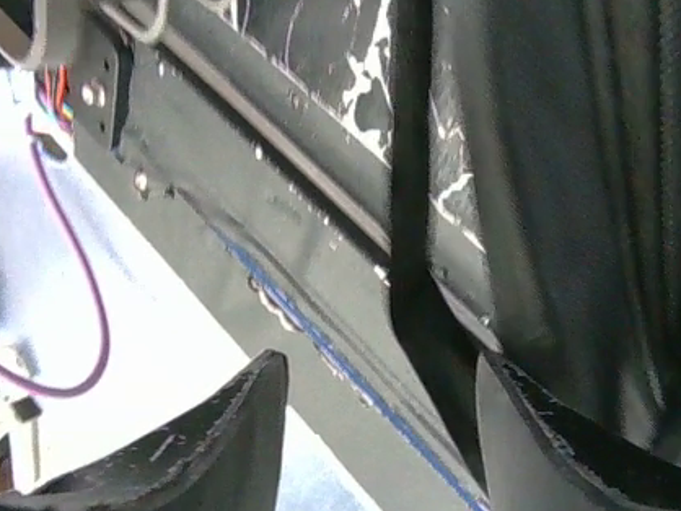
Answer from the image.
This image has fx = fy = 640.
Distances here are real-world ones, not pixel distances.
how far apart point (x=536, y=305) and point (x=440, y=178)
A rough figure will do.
10 centimeters
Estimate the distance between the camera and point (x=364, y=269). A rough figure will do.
28 centimeters
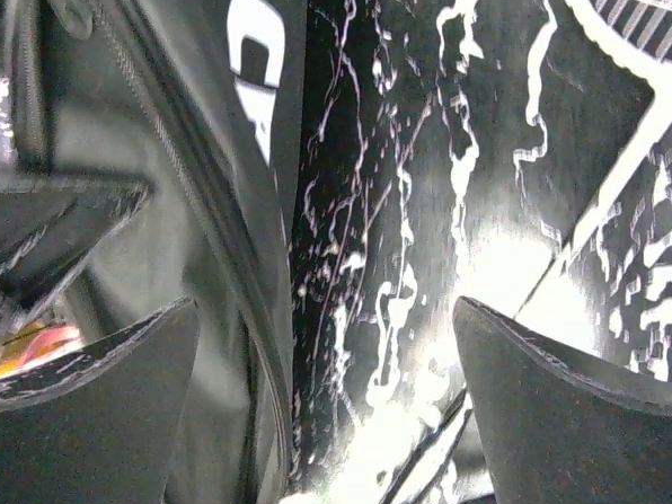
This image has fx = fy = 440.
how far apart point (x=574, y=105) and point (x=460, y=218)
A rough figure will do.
9 centimeters
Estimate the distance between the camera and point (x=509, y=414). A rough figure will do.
10 centimeters
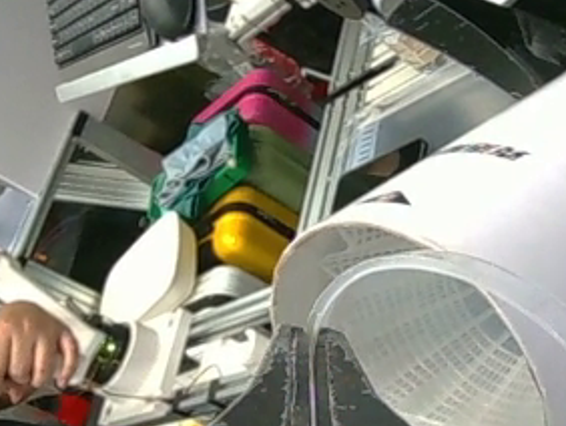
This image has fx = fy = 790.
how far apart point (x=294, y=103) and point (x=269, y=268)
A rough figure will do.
65 centimeters
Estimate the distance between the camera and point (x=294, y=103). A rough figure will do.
246 centimeters
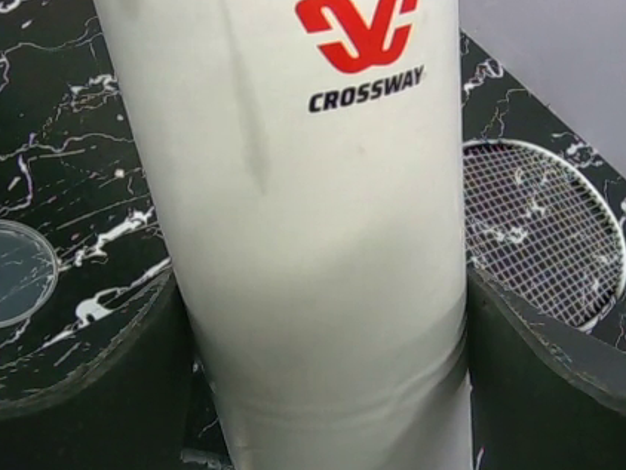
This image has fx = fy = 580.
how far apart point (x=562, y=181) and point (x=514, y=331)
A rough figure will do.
55 centimeters
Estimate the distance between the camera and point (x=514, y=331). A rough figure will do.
10 centimeters
